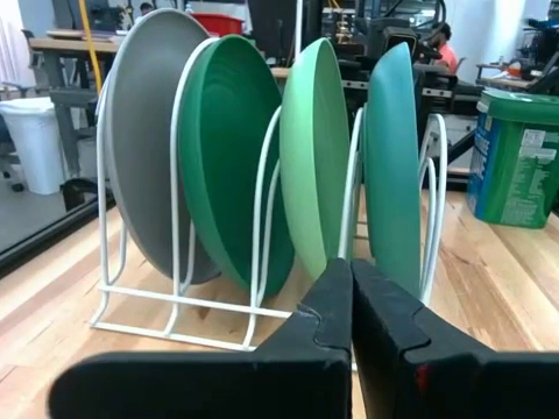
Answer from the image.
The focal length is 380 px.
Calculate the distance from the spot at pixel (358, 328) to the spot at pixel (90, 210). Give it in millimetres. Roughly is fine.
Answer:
542 mm
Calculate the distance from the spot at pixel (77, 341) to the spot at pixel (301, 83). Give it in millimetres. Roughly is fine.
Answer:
288 mm
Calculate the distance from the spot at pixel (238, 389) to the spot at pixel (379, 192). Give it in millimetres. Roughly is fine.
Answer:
237 mm
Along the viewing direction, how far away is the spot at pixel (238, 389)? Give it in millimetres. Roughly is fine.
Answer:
35 mm
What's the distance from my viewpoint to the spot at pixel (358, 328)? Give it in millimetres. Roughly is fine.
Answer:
86 mm
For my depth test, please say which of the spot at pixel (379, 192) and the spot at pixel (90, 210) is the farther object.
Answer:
The spot at pixel (90, 210)
